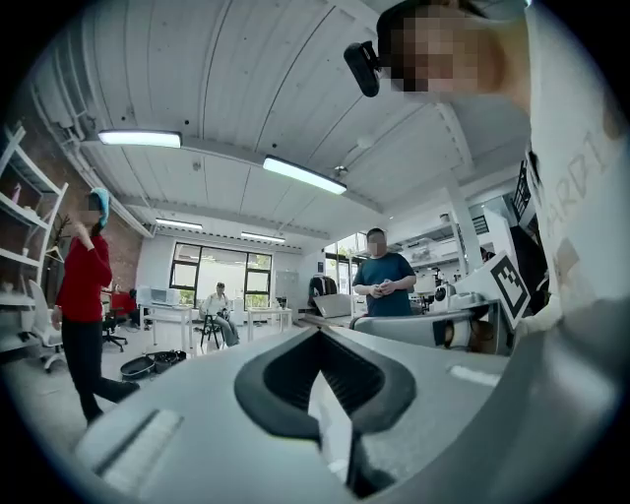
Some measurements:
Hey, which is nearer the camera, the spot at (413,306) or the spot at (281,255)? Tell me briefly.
Going with the spot at (413,306).
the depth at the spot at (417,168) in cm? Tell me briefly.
About 192 cm from the camera.
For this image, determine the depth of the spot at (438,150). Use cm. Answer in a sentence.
It's roughly 150 cm from the lens.
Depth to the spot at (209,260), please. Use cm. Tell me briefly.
About 450 cm from the camera.
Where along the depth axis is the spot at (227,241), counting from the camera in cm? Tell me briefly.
470 cm, roughly.
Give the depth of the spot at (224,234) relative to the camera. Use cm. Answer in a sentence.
It's about 454 cm away.
